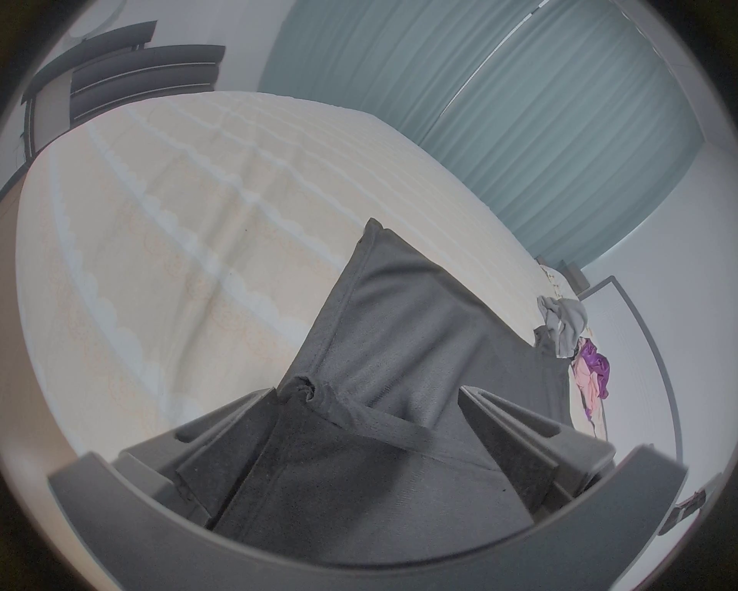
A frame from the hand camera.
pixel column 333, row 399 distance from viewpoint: 111mm
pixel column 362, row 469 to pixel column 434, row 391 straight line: 84mm
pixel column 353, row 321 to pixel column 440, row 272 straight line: 142mm
